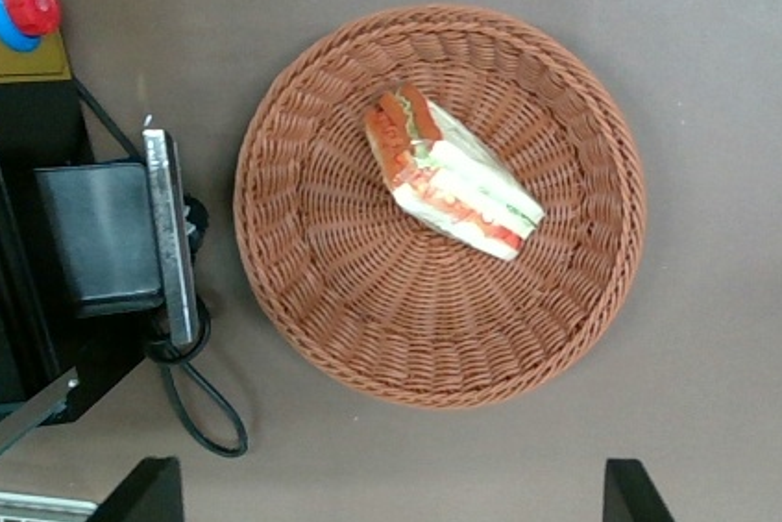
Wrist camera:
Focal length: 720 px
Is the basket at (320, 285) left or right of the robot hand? left
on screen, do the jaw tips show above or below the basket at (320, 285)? below
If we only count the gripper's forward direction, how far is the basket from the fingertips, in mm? 403
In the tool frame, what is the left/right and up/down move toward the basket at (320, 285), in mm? left 90 and down 52
